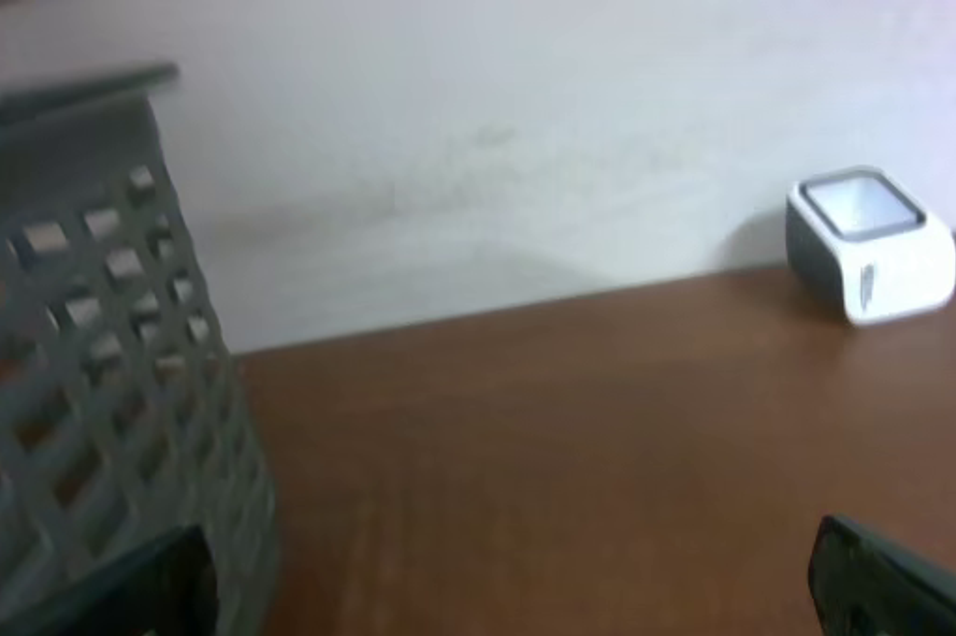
To push the white barcode scanner located at 870,244 off the nearer of the photo's left and right edges, which side of it do I poke, right or left?
Left
Between the grey ribbed bin located at 88,449 and the image centre, which has the larger pixel x-coordinate, the object or the centre?
The centre
